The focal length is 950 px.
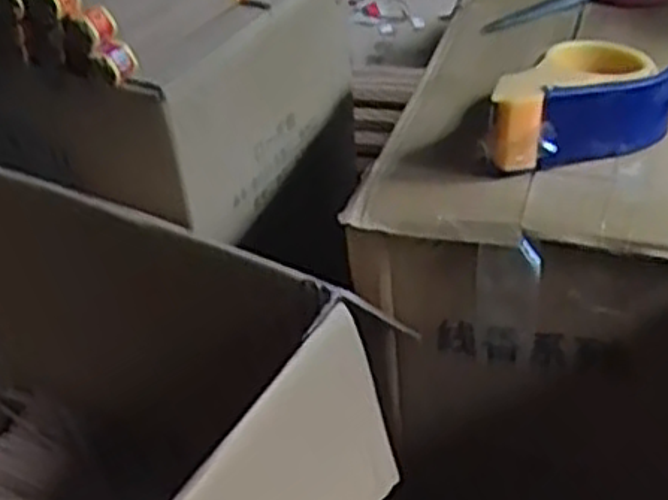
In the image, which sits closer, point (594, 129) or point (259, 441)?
point (259, 441)

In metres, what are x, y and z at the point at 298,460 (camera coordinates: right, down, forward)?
(-0.021, 0.121, 0.550)

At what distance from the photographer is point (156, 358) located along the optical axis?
835 millimetres

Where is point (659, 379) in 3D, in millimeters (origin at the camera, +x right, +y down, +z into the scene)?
(237, 94, 687)

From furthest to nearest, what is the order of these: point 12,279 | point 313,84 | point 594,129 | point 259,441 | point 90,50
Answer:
point 313,84 → point 12,279 → point 90,50 → point 594,129 → point 259,441

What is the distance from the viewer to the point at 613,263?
65.3 centimetres

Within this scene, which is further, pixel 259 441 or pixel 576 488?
pixel 576 488

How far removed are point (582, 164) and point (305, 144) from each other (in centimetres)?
38.2

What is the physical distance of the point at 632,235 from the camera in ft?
2.093

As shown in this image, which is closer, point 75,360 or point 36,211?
point 36,211

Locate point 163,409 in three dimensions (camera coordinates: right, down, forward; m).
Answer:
(-0.156, 0.146, 0.877)

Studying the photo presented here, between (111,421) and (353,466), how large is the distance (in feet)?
1.197

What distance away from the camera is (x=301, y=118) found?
0.980 m

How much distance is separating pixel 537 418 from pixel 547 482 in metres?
0.063

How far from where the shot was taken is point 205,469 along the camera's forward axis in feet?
1.624

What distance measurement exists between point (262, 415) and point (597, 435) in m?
0.349

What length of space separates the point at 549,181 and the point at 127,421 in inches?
17.98

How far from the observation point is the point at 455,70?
832 millimetres

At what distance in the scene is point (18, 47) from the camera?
0.813 metres

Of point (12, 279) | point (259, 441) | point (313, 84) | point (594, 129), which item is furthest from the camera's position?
point (313, 84)

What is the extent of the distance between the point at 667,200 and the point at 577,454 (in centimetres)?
23.3

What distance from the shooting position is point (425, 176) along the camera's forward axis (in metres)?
0.706

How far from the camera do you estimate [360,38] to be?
166.6 centimetres
